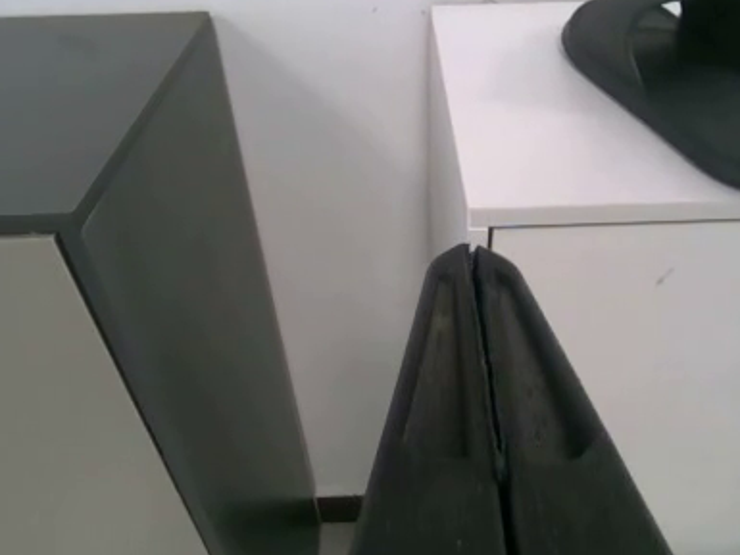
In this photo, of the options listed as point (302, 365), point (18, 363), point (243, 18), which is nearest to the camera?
point (18, 363)

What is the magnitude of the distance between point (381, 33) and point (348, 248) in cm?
21.3

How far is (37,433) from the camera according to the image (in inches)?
14.33

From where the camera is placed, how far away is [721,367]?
0.32 metres

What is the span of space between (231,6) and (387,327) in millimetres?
360

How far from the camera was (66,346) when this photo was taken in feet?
1.04

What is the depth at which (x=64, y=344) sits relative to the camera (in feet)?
1.04

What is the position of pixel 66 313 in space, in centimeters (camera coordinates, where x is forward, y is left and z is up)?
(30.4, 14.1, -1.7)

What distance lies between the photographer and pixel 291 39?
1.631 ft

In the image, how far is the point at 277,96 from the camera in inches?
20.80

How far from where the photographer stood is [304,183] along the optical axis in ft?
1.90

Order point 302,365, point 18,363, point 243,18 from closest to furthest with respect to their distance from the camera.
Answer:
1. point 18,363
2. point 243,18
3. point 302,365

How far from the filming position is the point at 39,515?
1.392 feet

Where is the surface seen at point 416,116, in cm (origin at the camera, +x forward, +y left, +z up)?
(53.6, -4.0, 13.7)

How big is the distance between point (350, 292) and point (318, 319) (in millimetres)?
54

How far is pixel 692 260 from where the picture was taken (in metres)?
0.27

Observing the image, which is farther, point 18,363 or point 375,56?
point 375,56

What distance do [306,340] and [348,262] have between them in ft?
0.41

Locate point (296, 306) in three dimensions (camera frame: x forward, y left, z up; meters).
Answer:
(0.682, 0.077, -0.031)

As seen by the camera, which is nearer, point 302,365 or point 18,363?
point 18,363

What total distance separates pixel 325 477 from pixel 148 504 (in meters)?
0.53

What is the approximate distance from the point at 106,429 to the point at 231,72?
297 millimetres

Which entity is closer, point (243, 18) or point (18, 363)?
point (18, 363)
